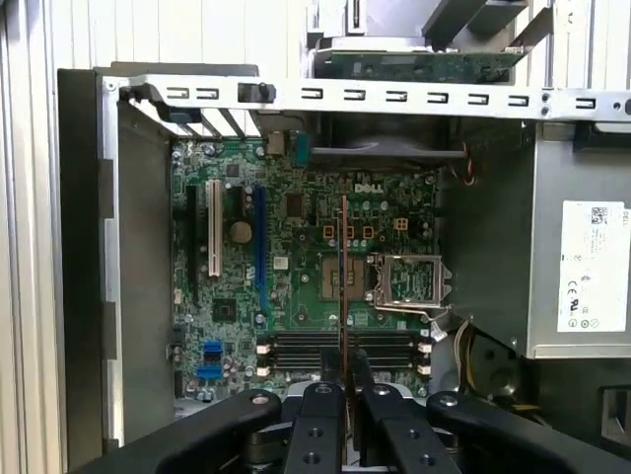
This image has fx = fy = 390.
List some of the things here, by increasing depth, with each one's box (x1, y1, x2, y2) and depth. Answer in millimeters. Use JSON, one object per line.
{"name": "green circuit board", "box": [319, 47, 525, 84], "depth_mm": 313}
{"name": "green circuit board", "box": [172, 140, 437, 400], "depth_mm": 359}

